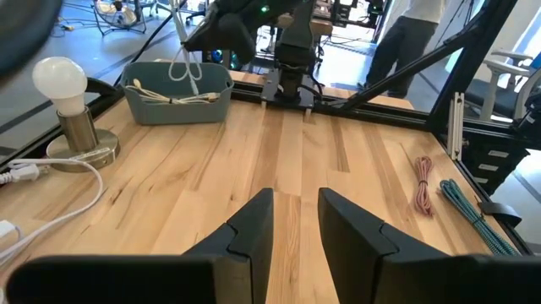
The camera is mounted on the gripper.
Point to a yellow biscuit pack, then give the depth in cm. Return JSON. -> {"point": null, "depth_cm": null}
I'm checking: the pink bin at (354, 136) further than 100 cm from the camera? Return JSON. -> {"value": null}
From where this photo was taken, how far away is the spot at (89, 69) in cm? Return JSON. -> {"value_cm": 264.2}
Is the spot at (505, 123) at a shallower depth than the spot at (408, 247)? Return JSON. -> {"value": false}
